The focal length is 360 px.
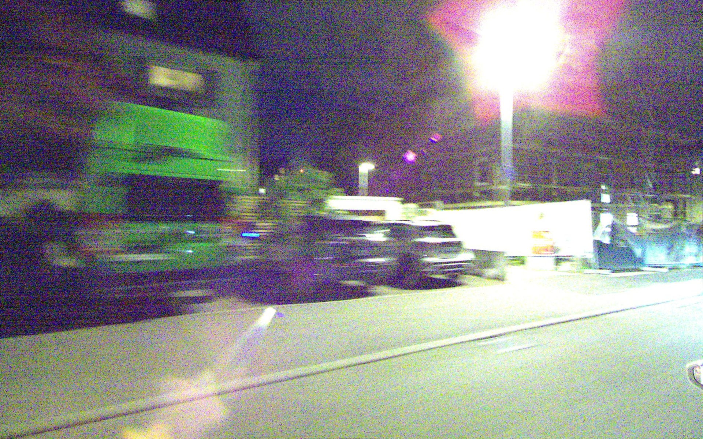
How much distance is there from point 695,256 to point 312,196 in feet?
59.2

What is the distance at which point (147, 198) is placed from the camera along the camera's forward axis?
5374 mm

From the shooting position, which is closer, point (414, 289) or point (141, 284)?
point (141, 284)

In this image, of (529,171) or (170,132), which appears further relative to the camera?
(529,171)

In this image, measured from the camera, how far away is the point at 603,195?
23523 mm

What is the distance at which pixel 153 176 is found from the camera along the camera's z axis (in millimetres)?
5336

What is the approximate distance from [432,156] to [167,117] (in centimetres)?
1888

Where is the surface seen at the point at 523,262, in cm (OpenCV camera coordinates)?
(606, 139, 1294)

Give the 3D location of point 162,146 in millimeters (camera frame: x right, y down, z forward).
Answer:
(-2855, -1088, 5378)

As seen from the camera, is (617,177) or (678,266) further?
(617,177)

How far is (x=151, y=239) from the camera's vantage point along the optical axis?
5327 millimetres

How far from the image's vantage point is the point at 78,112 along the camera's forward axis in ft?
18.0

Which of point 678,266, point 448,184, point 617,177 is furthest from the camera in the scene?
point 617,177

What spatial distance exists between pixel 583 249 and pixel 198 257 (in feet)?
38.7

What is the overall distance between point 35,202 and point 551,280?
15331mm

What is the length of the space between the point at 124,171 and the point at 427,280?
7098 millimetres

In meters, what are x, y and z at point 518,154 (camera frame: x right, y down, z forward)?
(8.64, -3.41, 18.97)

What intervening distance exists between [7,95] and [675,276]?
1571cm

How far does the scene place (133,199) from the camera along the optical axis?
5.26m

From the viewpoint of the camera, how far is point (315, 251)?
7284mm

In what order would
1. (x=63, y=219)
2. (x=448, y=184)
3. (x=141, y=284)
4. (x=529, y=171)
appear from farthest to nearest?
(x=448, y=184) → (x=529, y=171) → (x=63, y=219) → (x=141, y=284)

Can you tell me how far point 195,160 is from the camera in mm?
5772

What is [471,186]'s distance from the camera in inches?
746
